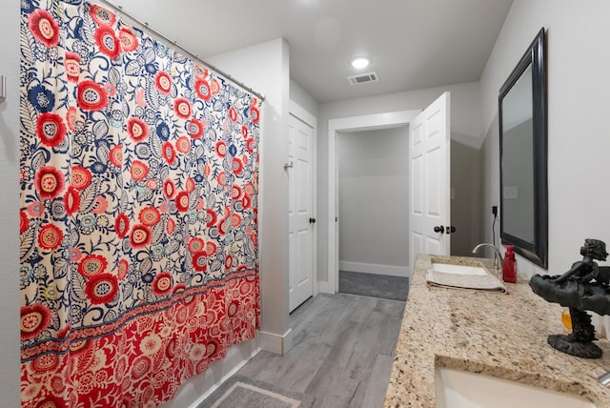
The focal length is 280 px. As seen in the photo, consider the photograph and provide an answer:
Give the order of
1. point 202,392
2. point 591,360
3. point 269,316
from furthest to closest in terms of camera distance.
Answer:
point 269,316, point 202,392, point 591,360

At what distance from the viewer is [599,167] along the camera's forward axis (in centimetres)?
83

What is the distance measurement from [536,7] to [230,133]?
5.57 ft

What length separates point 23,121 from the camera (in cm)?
86

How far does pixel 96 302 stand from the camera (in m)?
1.06

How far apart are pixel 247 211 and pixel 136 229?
0.83 m

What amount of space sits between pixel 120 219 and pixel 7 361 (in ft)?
1.72

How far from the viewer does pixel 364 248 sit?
4402mm

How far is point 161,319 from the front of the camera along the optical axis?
1333 mm

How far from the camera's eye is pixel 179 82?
1420 millimetres

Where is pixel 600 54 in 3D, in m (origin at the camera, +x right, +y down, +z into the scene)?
(0.87, -0.44, 0.82)

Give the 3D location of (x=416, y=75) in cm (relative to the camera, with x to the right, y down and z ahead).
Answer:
(108, -123, 269)

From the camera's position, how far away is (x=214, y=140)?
65.0 inches

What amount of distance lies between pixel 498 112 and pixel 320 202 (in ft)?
6.67

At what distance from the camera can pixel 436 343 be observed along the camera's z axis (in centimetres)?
71

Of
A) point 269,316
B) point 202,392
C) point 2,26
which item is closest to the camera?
point 2,26

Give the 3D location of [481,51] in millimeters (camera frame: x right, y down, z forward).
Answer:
(1420, -1221, 2244)

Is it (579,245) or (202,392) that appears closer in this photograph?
(579,245)

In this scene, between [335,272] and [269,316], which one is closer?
[269,316]

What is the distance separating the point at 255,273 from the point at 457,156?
7.55ft

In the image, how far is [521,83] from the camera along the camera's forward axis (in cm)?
140

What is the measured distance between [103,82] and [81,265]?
69cm

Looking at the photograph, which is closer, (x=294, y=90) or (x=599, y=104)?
(x=599, y=104)
